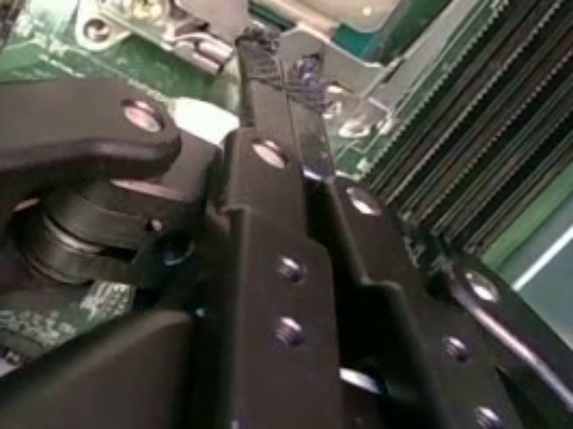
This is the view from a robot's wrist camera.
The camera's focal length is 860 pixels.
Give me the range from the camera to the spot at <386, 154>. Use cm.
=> 20.1 centimeters.
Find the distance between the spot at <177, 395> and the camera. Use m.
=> 0.079 meters.
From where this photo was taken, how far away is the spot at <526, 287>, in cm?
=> 21.9 centimeters.
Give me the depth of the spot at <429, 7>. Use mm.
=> 180 millimeters.
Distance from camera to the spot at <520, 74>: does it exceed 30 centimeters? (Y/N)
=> N.
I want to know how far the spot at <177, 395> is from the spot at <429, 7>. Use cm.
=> 12.4 centimeters.
